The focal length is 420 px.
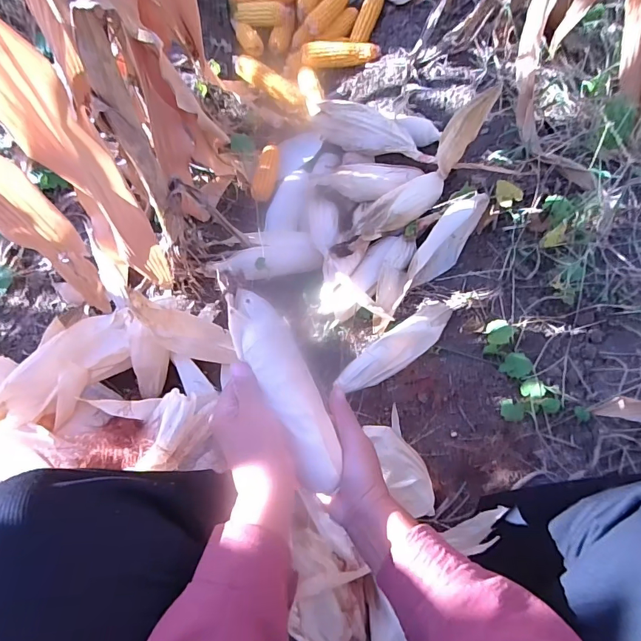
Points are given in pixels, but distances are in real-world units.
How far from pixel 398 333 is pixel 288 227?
0.305 metres

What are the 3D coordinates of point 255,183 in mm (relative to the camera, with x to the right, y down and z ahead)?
(-132, -280, 860)

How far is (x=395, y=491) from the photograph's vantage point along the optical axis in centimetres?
61.2

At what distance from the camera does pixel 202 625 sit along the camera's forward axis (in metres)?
0.286

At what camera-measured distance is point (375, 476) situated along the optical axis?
0.396 metres

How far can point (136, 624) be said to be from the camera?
0.327 meters

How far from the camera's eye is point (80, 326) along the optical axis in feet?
2.077

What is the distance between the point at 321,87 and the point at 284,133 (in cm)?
15.1

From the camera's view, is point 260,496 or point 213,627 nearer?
point 213,627

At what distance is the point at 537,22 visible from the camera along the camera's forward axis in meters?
0.753

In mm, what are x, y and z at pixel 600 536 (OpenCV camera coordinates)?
(233, 180, 351)

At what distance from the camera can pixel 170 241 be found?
695 mm

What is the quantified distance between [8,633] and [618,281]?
0.873 m

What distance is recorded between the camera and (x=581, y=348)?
69.4 centimetres

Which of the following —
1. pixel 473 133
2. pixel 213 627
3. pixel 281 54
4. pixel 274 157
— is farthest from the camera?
pixel 281 54

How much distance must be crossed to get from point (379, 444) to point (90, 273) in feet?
1.596

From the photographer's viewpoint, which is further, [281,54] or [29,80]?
[281,54]

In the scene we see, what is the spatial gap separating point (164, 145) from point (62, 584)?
550 millimetres

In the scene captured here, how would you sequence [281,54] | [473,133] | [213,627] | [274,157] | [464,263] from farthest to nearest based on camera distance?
[281,54] > [274,157] > [464,263] > [473,133] > [213,627]

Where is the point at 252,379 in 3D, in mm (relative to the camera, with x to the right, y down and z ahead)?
(-63, 55, 389)

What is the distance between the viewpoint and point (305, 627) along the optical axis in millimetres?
518

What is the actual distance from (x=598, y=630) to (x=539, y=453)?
1.259 feet

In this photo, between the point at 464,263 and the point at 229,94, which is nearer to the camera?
the point at 464,263
